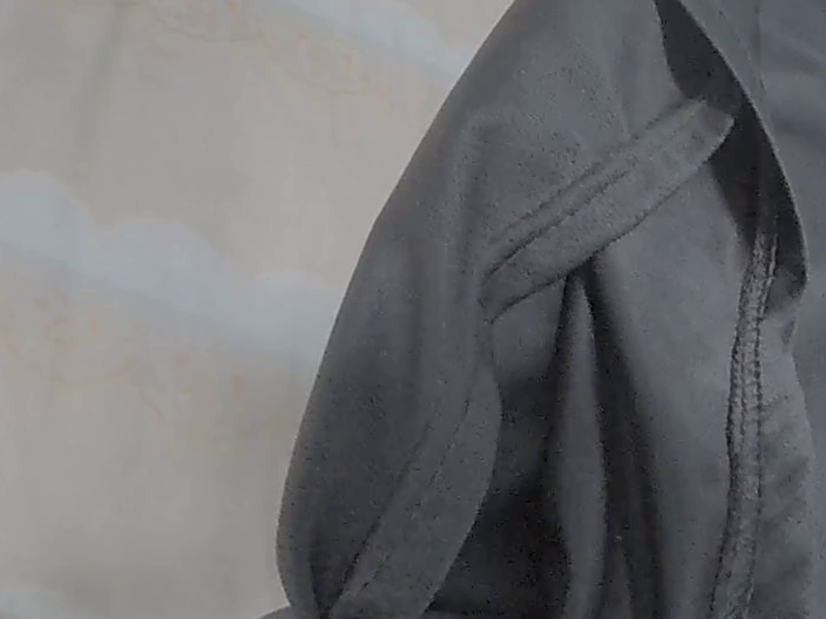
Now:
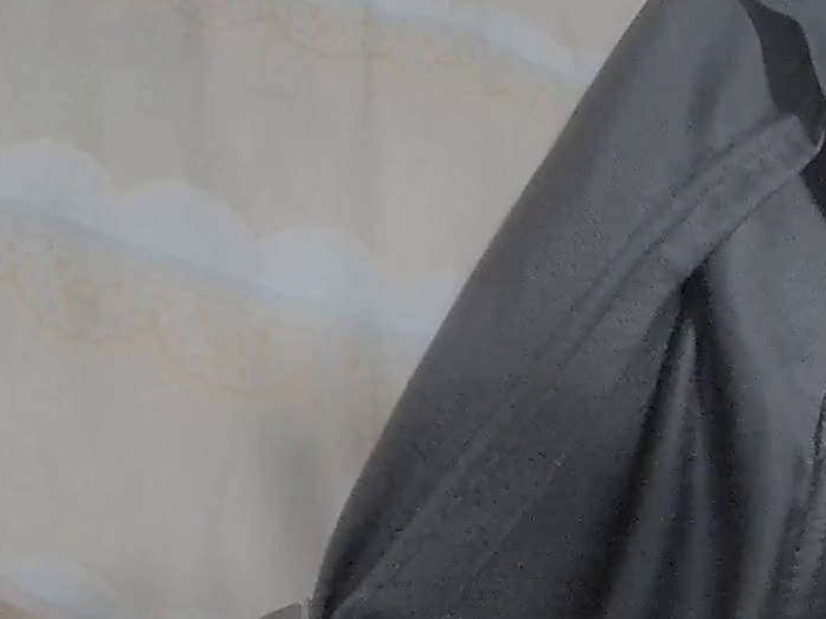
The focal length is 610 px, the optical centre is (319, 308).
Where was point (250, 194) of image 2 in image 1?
out of view
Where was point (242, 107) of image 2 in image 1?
out of view
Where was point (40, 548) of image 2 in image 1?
out of view
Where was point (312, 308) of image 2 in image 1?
[13, 253]
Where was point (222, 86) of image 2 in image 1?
out of view
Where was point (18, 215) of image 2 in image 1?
out of view
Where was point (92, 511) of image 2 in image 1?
out of view
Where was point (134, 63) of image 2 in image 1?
out of view
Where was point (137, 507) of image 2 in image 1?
out of view
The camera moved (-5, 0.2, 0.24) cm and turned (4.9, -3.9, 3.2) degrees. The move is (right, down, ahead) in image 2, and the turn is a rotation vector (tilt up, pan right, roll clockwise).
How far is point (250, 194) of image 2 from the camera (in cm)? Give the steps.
Same point in image 1: out of view, so can't triangulate
Depth: about 11.7 cm
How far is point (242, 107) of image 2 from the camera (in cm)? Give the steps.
Same point in image 1: out of view, so can't triangulate
Depth: about 12.4 cm
